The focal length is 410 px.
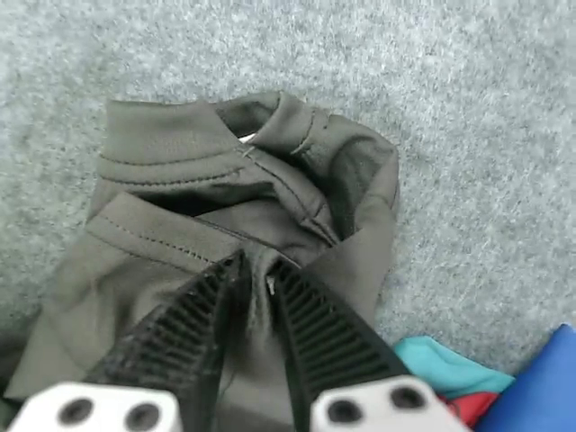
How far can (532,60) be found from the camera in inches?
6.99

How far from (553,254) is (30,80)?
23.6 cm

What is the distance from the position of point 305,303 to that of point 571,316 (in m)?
0.161

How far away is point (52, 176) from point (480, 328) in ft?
0.645

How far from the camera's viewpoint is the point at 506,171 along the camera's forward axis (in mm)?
182

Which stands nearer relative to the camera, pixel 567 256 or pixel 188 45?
pixel 188 45

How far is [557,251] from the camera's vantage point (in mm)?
190

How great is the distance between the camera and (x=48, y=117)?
0.521ft

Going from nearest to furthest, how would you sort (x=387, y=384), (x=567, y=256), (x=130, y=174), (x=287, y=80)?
(x=387, y=384) → (x=130, y=174) → (x=287, y=80) → (x=567, y=256)

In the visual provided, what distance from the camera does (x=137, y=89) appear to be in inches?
6.34

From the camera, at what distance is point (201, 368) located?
0.088 m

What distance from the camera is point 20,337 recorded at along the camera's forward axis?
6.61 inches

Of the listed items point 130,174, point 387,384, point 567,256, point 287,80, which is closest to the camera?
point 387,384

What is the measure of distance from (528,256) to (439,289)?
0.148 feet

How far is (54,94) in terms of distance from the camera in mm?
158

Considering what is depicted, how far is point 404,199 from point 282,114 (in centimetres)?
6.8

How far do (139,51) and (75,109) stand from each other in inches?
1.32

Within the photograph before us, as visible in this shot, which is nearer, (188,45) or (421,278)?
(188,45)

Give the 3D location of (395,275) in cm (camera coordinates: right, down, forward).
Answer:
(5.0, 2.9, 18.1)

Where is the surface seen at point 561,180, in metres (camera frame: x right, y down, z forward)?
(0.126, -0.014, 0.186)

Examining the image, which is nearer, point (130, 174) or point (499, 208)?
point (130, 174)

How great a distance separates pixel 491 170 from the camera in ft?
0.595

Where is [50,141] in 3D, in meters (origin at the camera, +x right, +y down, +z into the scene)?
(-0.090, -0.027, 0.160)
